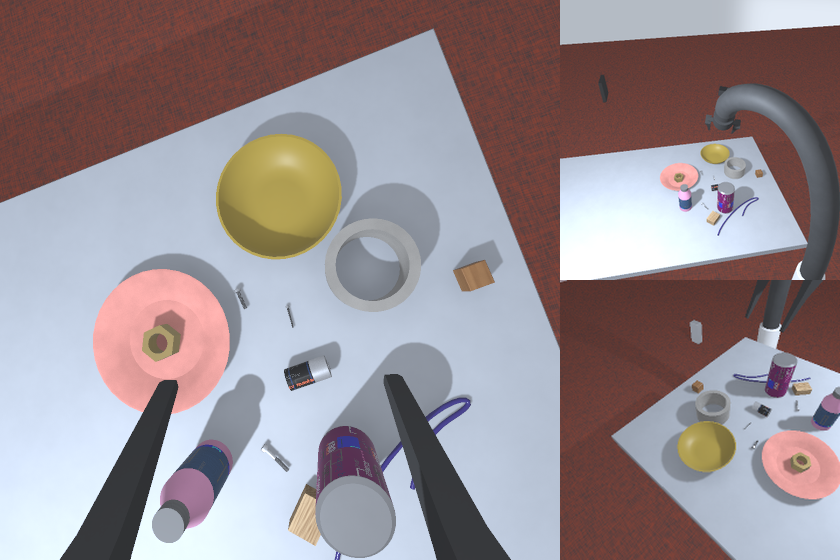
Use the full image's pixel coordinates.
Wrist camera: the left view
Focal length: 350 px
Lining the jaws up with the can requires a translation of 60 mm to the right and 191 mm down.
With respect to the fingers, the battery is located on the right.
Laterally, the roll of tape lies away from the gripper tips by 134 mm to the right.
